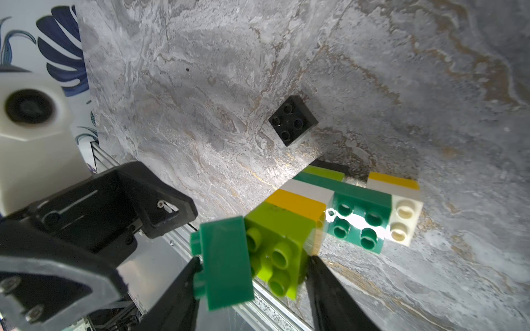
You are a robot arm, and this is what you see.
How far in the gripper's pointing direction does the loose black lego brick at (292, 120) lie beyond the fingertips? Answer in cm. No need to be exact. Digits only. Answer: 10
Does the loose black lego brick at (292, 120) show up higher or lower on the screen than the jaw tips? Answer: higher
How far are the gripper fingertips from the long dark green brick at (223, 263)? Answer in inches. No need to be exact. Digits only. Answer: 1
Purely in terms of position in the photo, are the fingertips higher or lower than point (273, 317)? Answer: higher
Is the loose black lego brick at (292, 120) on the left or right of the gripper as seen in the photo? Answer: right
